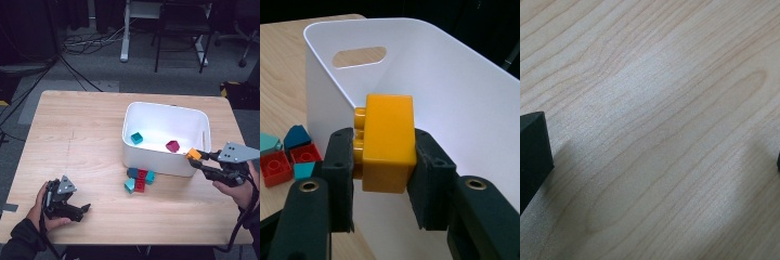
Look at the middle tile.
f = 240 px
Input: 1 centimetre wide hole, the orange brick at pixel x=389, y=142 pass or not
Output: Nope.
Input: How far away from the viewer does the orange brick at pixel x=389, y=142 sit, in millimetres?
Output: About 90 millimetres from the camera.
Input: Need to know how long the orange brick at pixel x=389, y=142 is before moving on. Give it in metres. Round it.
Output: It's 0.04 metres long.
